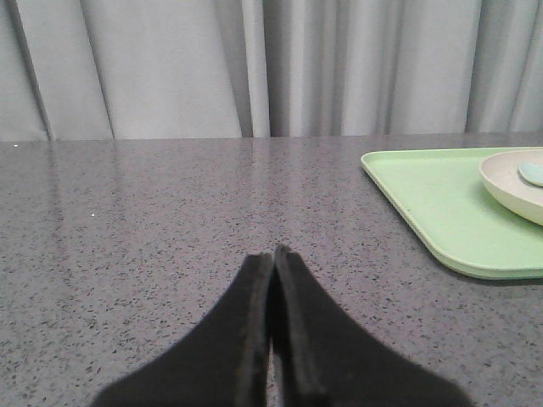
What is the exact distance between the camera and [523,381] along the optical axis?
201 millimetres

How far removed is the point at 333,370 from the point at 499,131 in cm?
71.6

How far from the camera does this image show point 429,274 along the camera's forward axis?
0.288 m

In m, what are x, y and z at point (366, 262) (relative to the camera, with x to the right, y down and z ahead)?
(0.069, 0.057, 0.303)

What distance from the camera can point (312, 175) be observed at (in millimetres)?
477

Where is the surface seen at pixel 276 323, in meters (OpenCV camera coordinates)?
(0.001, 0.034, 0.103)

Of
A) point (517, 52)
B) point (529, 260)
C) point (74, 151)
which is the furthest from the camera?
point (517, 52)

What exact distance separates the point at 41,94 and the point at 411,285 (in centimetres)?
57.6

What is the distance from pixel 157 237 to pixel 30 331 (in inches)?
4.69

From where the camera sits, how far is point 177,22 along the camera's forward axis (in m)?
0.585

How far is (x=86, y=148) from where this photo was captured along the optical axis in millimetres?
593

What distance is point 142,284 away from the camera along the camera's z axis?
0.921 feet

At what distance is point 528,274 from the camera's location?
10.64 inches

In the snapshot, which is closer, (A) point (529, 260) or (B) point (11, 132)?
(A) point (529, 260)

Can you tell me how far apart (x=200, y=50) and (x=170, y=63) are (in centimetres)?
4.7

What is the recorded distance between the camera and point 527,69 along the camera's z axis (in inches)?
25.27

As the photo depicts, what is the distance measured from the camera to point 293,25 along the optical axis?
600 millimetres

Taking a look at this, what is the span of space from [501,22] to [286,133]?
357 mm

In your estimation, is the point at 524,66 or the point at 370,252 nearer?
the point at 370,252

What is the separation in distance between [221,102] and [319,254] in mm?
379

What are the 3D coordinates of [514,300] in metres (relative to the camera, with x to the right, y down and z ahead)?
(0.150, 0.072, 0.260)

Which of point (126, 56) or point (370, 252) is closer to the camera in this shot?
point (370, 252)

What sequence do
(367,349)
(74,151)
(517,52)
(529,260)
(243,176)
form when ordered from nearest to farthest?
1. (367,349)
2. (529,260)
3. (243,176)
4. (74,151)
5. (517,52)
